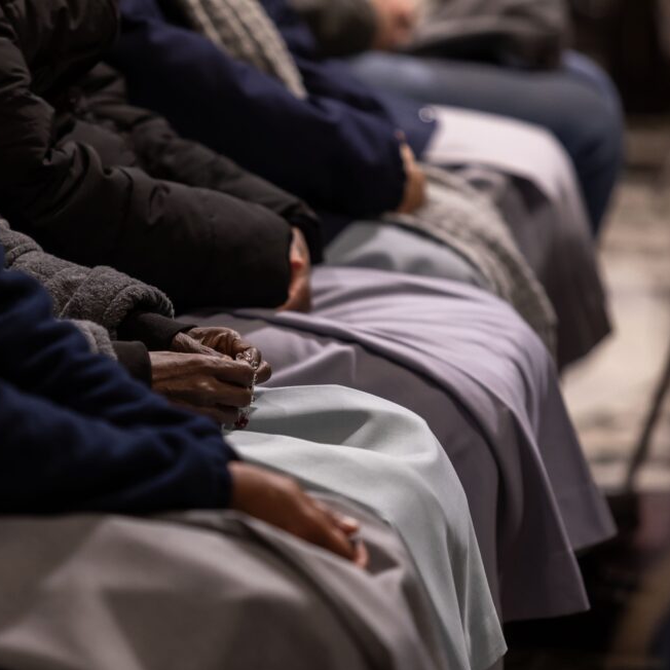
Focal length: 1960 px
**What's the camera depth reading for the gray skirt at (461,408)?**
Roughly 2.09 m.

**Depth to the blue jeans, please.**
Roughly 3.51 m from the viewpoint.

